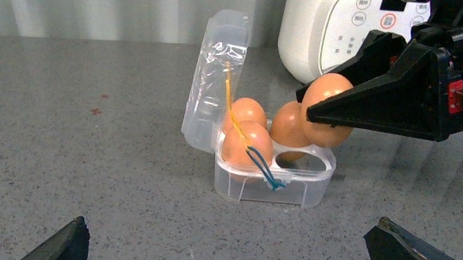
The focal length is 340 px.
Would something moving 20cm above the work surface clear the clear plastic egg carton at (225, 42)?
Yes
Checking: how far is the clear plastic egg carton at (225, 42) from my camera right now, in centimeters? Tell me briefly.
Around 22.0cm.
